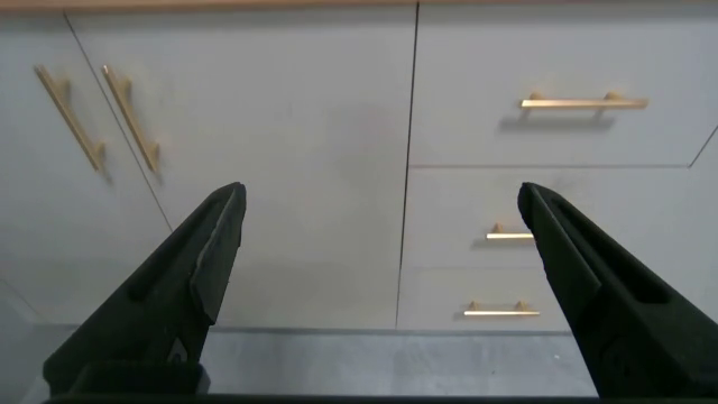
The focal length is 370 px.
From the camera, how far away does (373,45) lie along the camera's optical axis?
0.394 meters

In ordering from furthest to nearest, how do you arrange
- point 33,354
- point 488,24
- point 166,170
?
point 33,354 > point 166,170 > point 488,24

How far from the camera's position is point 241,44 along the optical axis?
39.7 centimetres

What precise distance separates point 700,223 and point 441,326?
45.9 cm

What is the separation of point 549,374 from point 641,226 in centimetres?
39.8

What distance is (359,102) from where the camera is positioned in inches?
17.22

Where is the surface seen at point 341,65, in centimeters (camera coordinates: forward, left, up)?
(40.9, 1.8, 15.2)

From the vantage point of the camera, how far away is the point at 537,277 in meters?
0.648

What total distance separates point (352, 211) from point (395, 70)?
0.220 meters

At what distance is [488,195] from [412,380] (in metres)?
0.479

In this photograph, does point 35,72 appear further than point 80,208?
No

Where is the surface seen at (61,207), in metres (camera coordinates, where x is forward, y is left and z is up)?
(0.591, 0.482, -0.009)

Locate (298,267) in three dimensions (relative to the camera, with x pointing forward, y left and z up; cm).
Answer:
(64.5, 10.3, -11.7)

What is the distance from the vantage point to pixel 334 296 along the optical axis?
0.692 meters

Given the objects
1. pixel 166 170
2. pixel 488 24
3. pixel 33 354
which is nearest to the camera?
pixel 488 24

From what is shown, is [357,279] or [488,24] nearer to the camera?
[488,24]

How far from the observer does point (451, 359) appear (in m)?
0.811

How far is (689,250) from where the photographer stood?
1.969 feet

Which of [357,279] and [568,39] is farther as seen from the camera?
[357,279]

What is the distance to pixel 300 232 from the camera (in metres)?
0.587

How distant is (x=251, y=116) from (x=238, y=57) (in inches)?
2.86

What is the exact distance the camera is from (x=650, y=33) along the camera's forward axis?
0.385 metres

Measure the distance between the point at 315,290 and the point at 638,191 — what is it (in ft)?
1.767
